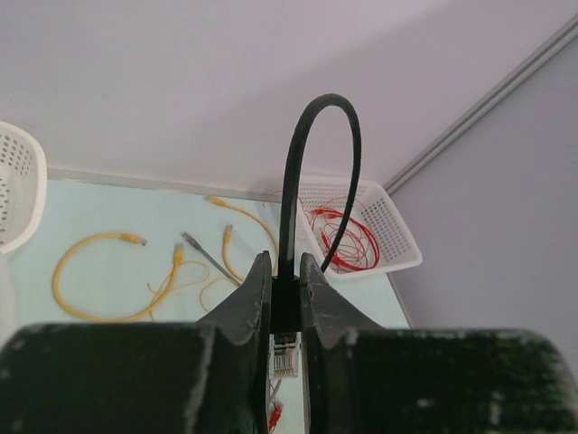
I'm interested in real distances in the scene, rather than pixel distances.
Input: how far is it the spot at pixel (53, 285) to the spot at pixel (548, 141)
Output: I get 37.8 inches.
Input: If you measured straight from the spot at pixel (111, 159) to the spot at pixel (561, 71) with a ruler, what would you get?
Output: roughly 36.4 inches
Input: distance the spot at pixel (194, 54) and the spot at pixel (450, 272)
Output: About 29.9 inches.
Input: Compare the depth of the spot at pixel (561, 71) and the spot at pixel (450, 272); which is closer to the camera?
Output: The spot at pixel (561, 71), it seems.
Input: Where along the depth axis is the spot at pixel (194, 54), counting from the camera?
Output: 20.9 inches.
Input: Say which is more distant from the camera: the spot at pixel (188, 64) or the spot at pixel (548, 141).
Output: The spot at pixel (548, 141), I'd say.
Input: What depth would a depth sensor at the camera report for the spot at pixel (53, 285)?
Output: Around 20.6 inches.
